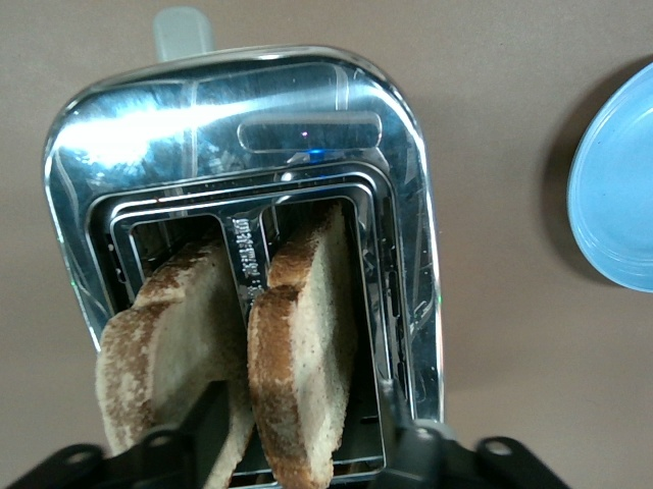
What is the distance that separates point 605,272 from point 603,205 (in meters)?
0.058

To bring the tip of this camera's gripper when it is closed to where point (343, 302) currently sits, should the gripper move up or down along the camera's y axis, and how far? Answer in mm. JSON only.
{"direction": "up", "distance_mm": 37}

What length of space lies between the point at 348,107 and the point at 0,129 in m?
0.324

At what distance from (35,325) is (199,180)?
1.089ft

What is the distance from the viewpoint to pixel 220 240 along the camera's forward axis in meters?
0.187

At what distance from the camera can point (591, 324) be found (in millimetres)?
373

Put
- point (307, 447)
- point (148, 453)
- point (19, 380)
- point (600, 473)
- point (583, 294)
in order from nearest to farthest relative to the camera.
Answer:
point (148, 453) < point (307, 447) < point (583, 294) < point (19, 380) < point (600, 473)

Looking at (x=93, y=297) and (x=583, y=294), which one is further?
(x=583, y=294)

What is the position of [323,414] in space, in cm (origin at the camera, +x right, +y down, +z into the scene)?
(-0.2, 6.6, 15.7)

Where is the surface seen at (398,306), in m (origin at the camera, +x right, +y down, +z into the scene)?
(0.029, 0.024, 0.165)

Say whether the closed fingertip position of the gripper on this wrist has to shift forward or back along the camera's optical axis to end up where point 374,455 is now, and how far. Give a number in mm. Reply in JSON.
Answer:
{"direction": "forward", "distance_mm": 34}

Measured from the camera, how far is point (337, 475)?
7.78 inches

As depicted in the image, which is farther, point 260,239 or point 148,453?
point 260,239

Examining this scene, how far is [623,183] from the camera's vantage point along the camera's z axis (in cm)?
32.1

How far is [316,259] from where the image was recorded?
16.1 centimetres

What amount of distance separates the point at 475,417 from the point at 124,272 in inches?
14.91

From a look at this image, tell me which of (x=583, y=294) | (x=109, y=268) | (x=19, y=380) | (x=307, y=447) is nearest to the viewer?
(x=307, y=447)

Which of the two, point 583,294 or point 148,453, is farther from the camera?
point 583,294

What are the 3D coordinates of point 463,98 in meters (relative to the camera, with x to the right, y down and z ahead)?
(0.105, -0.118, 0.309)

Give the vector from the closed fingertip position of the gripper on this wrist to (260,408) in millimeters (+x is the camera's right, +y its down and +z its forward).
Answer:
(-13, -8, -31)

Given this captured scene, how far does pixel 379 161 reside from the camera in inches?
5.72

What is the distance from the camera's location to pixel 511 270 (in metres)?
0.355

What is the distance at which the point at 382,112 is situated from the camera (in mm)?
140

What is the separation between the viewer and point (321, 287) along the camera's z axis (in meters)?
0.163

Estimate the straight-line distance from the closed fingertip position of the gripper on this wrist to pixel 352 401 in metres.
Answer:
0.042

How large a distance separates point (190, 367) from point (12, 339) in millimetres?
333

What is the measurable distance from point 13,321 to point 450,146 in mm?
424
